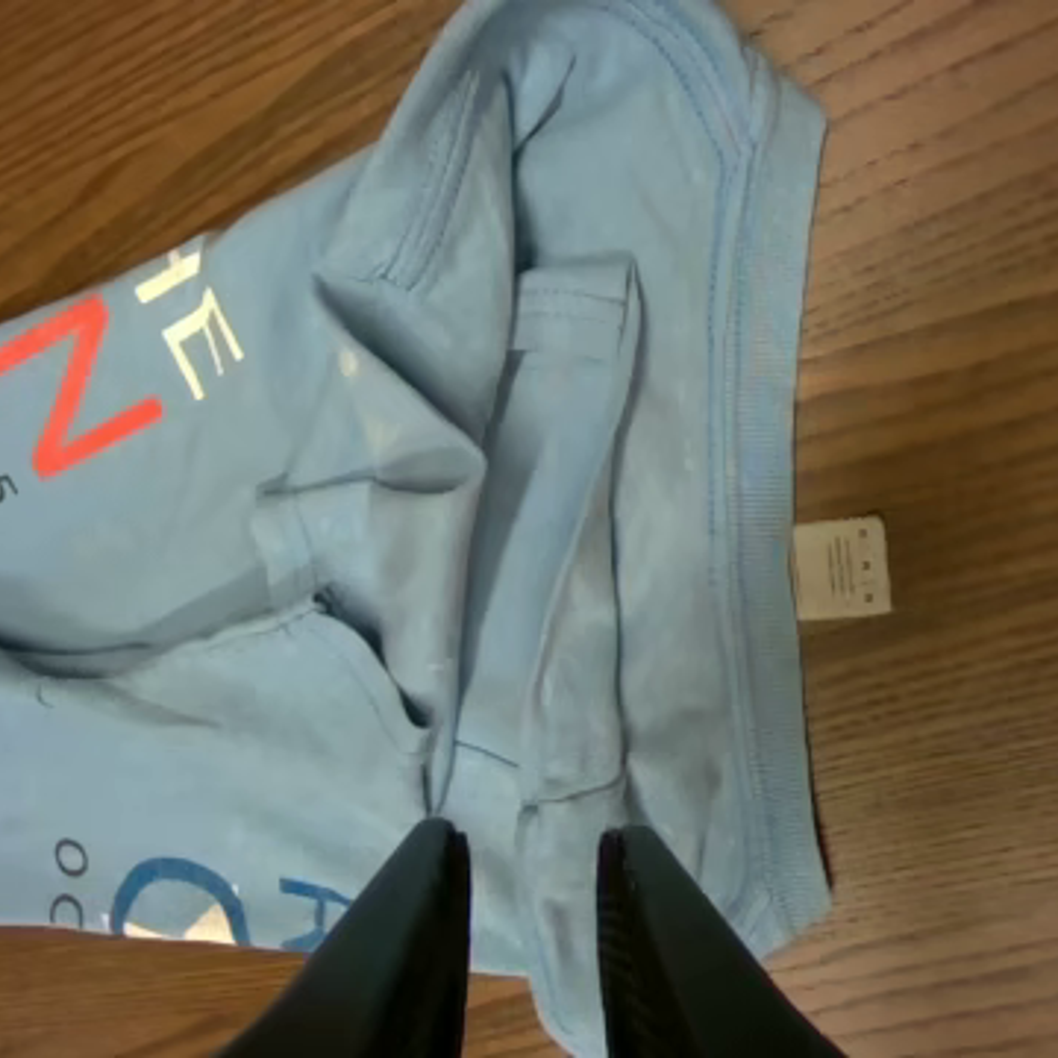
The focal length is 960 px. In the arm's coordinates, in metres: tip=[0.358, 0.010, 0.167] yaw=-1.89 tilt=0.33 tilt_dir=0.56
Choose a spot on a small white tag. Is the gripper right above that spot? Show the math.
Small white tag: at (841, 556)
Where the gripper would land: (695, 516)
Offset right in the image ≈ 0.039 m
Offset up in the image ≈ -0.008 m
Image right, in the arm's axes = (cos(yaw), sin(yaw)) = (cos(-1.89), sin(-1.89)) = (-0.314, -0.949)
Image up, in the arm's axes = (-sin(yaw), cos(yaw)) = (0.949, -0.314)
Move = offset right · image right + offset up · image up = 0.039 · (-0.314, -0.949) + (-0.008) · (0.949, -0.314) = (-0.020, -0.034) m
New position = tip + move = (0.358, 0.010) + (-0.020, -0.034) = (0.338, -0.024) m
Distance to move = √((-0.020)² + (-0.034)²) = 0.039 m
Lined up (within 0.02 m)? 0.039 ≥ 0.02, so no
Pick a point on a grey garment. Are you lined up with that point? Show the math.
Grey garment: at (280, 562)
Where the gripper would land: (695, 516)
Offset right in the image ≈ -0.121 m
Offset up in the image ≈ -0.018 m
Image right, in the arm's axes = (cos(yaw), sin(yaw)) = (cos(-1.89), sin(-1.89)) = (-0.314, -0.949)
Image up, in the arm's axes = (-sin(yaw), cos(yaw)) = (0.949, -0.314)
Move = offset right · image right + offset up · image up = -0.121 · (-0.314, -0.949) + (-0.018) · (0.949, -0.314) = (0.021, 0.120) m
New position = tip + move = (0.358, 0.010) + (0.021, 0.120) = (0.379, 0.130) m
Distance to move = √(0.021² + 0.120²) = 0.122 m
Lined up (within 0.02 m)? 0.122 ≥ 0.02, so no
